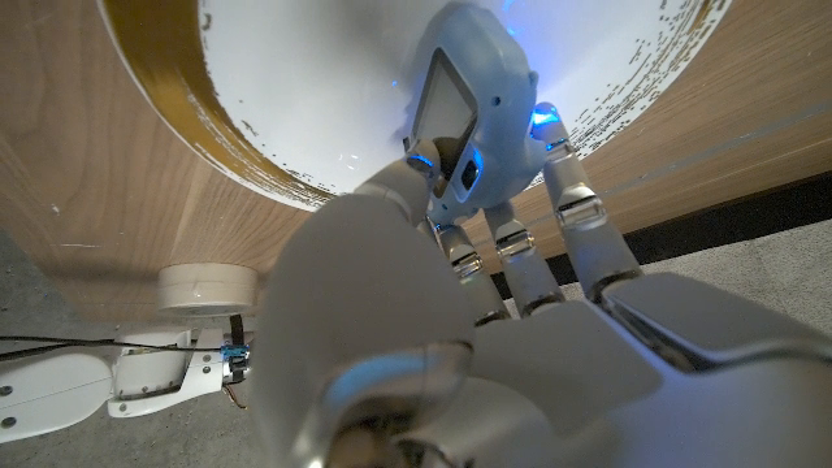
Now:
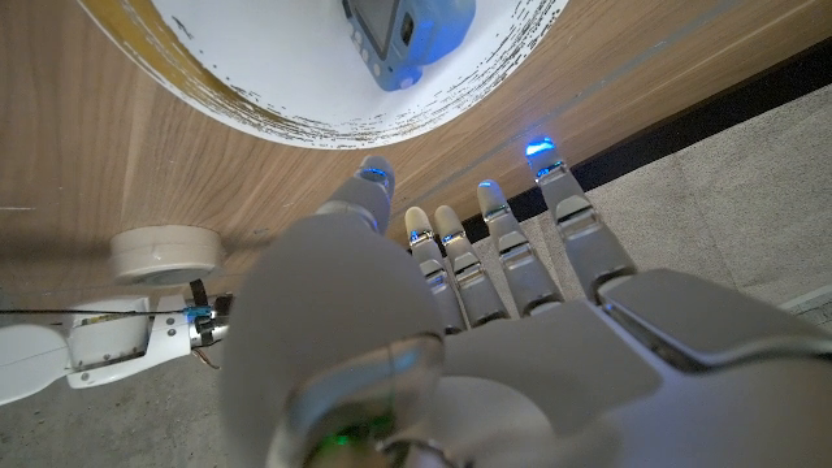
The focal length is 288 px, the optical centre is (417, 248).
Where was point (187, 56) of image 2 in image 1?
[250, 149]
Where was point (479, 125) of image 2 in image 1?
[528, 198]
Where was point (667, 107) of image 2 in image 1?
[744, 188]
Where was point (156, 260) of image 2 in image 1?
[196, 297]
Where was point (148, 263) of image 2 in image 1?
[188, 299]
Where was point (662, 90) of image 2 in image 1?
[741, 174]
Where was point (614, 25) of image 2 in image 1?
[696, 120]
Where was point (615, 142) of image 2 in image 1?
[677, 216]
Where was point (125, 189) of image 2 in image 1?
[177, 235]
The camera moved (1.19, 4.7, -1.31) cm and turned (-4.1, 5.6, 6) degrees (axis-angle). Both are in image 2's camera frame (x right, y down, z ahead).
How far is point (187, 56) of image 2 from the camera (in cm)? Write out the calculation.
In image 1: (250, 149)
Lens distortion: small, but non-square pixels can throw off triangulation
Depth by eye ≈ 17.1 cm
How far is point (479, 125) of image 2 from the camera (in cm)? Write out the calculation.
In image 1: (528, 198)
Lens distortion: small, but non-square pixels can throw off triangulation
Depth by eye ≈ 33.1 cm
